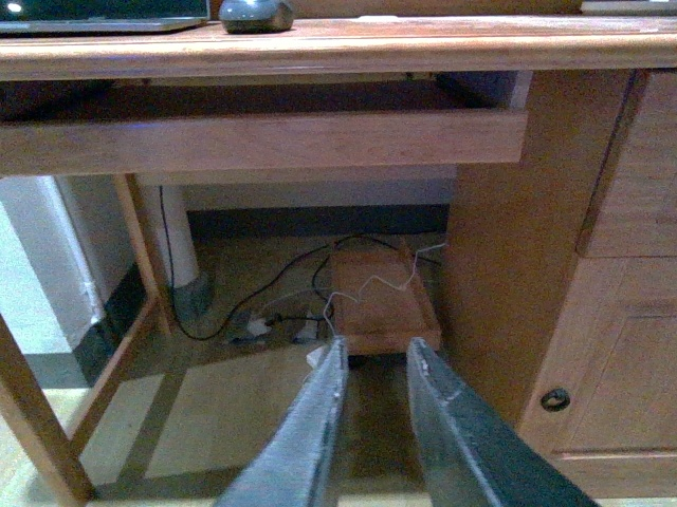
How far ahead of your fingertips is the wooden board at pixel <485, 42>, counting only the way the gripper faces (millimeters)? 304 millimetres from the fingertips.
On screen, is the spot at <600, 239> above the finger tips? Yes.
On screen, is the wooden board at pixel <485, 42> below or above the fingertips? In the shot, the wooden board at pixel <485, 42> is above the fingertips.
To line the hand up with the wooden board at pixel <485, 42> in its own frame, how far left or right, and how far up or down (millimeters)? Go 109 millimetres right and 52 millimetres up.
